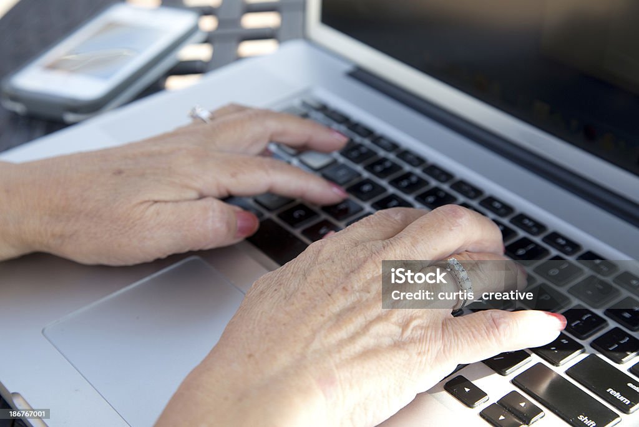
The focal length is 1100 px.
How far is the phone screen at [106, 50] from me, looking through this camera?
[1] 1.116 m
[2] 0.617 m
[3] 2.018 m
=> 2
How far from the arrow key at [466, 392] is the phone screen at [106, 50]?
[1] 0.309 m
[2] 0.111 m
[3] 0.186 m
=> 1
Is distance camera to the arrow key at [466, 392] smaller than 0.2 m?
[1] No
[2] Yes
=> 1
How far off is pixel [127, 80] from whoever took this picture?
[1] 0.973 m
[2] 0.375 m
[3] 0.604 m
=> 3
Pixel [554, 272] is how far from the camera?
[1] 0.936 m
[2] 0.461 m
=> 2
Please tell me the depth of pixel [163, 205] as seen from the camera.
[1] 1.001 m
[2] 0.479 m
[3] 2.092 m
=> 2
